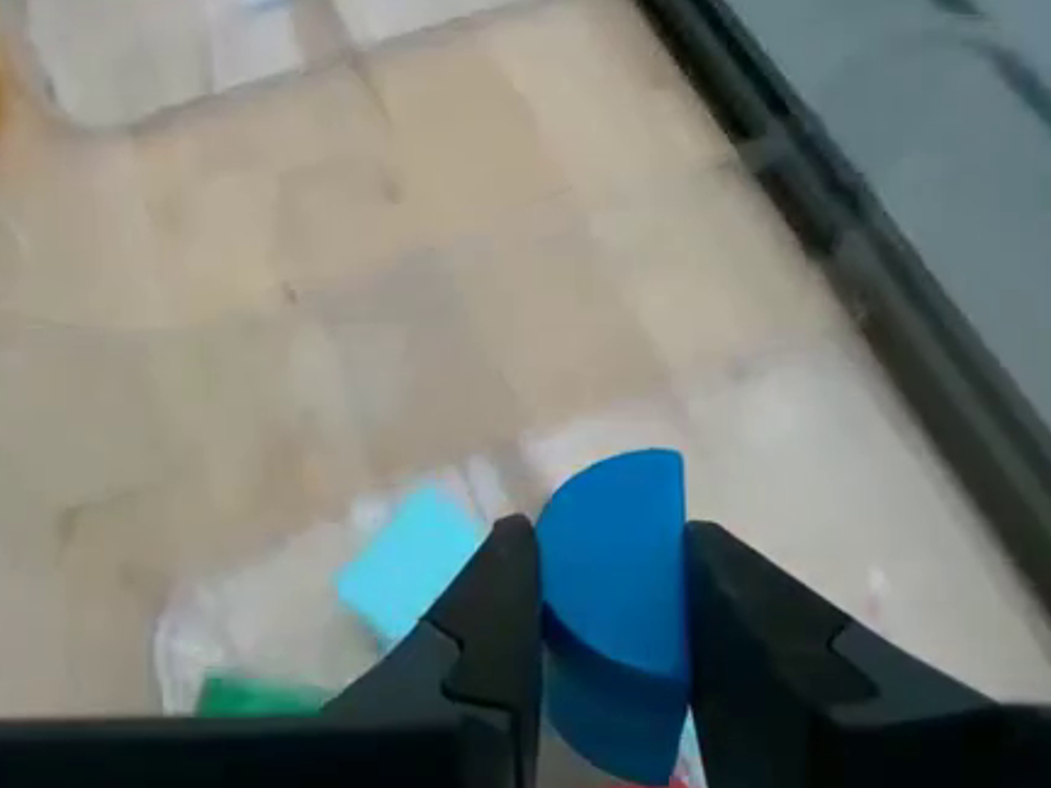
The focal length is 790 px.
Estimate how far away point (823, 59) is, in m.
0.289
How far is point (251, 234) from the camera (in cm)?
27.5
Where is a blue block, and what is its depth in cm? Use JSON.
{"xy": [611, 584], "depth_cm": 9.3}
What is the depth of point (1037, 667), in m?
0.205
